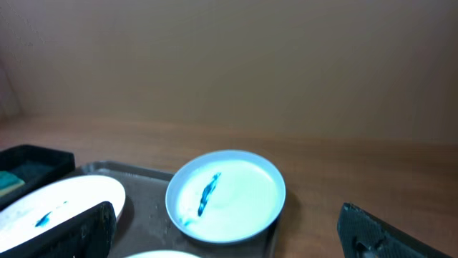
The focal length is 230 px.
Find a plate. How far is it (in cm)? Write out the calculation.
Pixel: (226, 193)
Edge pixels: (166, 196), (285, 196)
Apparent size = 285 - 166 = 119 px
Real size: about 18.1 cm
Distance = focal length * real size / apparent size = 230 * 18.1 / 119 = 35.0 cm
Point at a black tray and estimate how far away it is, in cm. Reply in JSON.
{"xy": [39, 164], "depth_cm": 50.6}
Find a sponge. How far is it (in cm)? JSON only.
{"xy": [11, 182], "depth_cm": 40.0}
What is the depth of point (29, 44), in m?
0.729
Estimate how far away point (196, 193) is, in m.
0.380
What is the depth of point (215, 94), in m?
0.632
